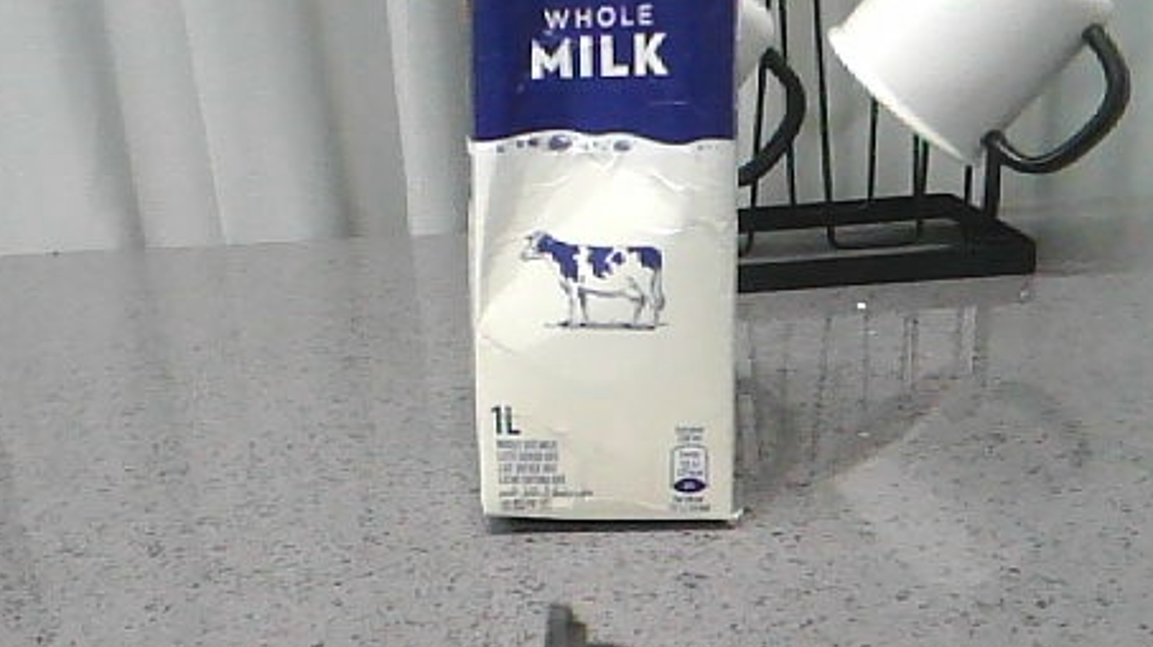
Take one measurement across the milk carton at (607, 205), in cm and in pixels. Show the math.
True span ≈ 7.0 cm
Edge pixels: (472, 205), (734, 205)
Span in the image = 734 − 472 = 262 px
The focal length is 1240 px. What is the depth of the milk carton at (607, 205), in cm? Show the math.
Distance = focal length × true span / span in the image = 1240 × 7.0 / 262 = 33.1 cm
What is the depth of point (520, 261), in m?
0.341
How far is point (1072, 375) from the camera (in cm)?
46.4
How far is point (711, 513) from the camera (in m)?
0.364
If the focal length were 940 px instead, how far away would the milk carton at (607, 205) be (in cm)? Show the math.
Distance = focal length × true span / span in the image = 940 × 7.0 / 262 = 25.1 cm
